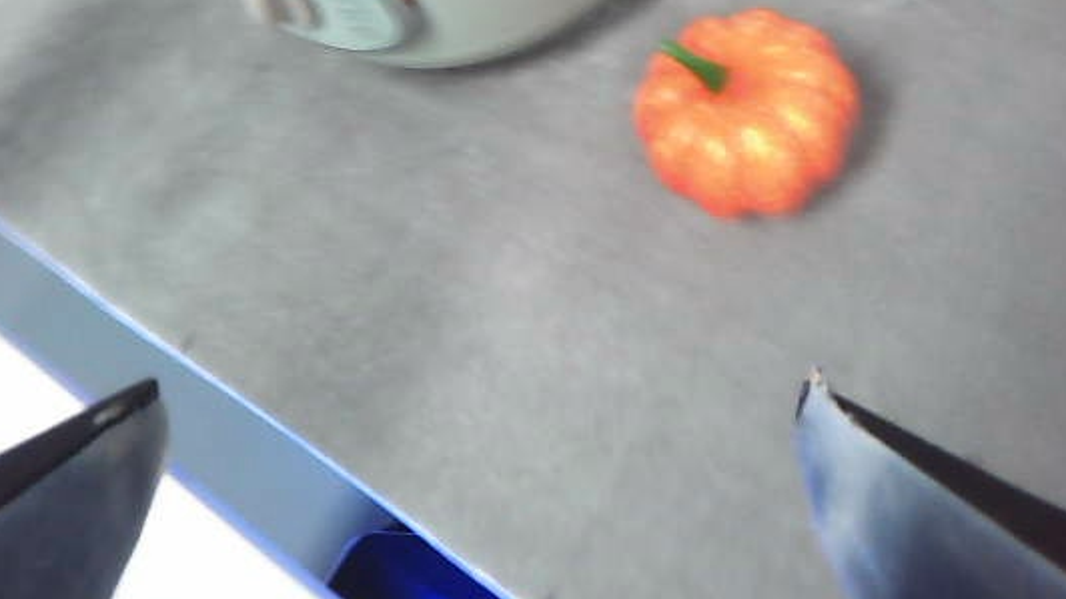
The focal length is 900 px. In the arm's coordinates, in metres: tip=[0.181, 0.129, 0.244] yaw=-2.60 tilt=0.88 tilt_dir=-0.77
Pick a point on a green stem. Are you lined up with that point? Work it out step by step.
Green stem: pixel (712, 73)
Where the gripper would land if lowered straight down: (666, 575)
Error right in the image ≈ 0.040 m
Error up in the image ≈ 0.173 m
Image right, in the arm's axes = (cos(yaw), sin(yaw)) = (cos(-2.60), sin(-2.60)) = (-0.857, -0.516)
Image up, in the arm's axes = (-sin(yaw), cos(yaw)) = (0.516, -0.857)
Move = error right * image right + error up * image up = 0.040 * (-0.857, -0.516) + 0.173 * (0.516, -0.857) = (0.055, -0.169) m
Target = tip + move = (0.181, 0.129) + (0.055, -0.169) = (0.236, -0.040) m
Length of the move = sqrt(0.055^2 + (-0.169)^2) = 0.178 m
Lined up (within 0.02 m)? 0.178 >= 0.02, so no
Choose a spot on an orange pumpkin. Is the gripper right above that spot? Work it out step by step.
Orange pumpkin: pixel (746, 111)
Where the gripper would land if lowered straight down: (666, 575)
Error right in the image ≈ 0.050 m
Error up in the image ≈ 0.158 m
Image right, in the arm's axes = (cos(yaw), sin(yaw)) = (cos(-2.60), sin(-2.60)) = (-0.857, -0.516)
Image up, in the arm's axes = (-sin(yaw), cos(yaw)) = (0.516, -0.857)
Move = error right * image right + error up * image up = 0.050 * (-0.857, -0.516) + 0.158 * (0.516, -0.857) = (0.039, -0.161) m
Target = tip + move = (0.181, 0.129) + (0.039, -0.161) = (0.220, -0.032) m
Length of the move = sqrt(0.039^2 + (-0.161)^2) = 0.166 m
Lined up (within 0.02 m)? 0.166 >= 0.02, so no
